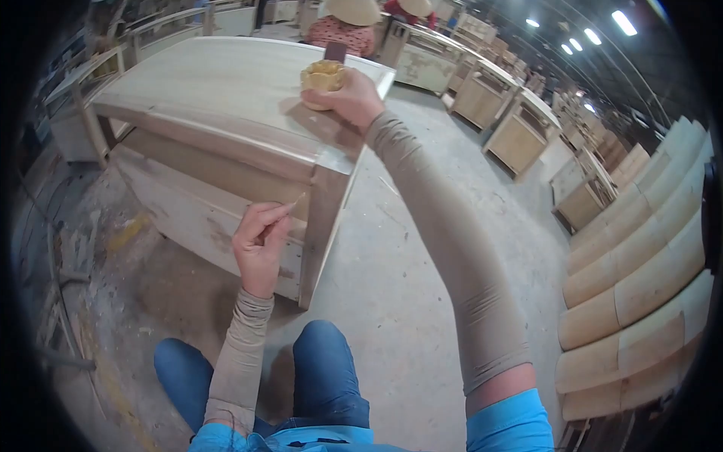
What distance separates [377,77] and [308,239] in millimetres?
378

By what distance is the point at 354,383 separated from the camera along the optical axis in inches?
19.42

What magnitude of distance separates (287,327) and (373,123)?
0.769 meters

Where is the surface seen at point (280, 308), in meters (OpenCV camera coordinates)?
(-0.281, 0.290, 0.741)

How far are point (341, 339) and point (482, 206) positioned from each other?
4.222 feet

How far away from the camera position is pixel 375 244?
1089 mm

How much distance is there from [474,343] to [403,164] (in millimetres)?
200

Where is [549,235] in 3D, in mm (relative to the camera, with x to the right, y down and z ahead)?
(1676, 104, 1574)

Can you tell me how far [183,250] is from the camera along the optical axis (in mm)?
809

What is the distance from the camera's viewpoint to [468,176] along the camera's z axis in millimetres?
1561

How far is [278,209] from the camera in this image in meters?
0.249

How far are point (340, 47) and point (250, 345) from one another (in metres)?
0.460

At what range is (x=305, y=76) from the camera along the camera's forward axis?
0.258 meters

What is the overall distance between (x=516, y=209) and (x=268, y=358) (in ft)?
6.448

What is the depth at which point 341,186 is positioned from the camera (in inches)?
10.14

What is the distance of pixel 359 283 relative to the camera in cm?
96.0

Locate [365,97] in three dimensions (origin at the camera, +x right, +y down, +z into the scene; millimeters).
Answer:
(4, -149, 240)

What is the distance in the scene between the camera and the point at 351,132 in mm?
287
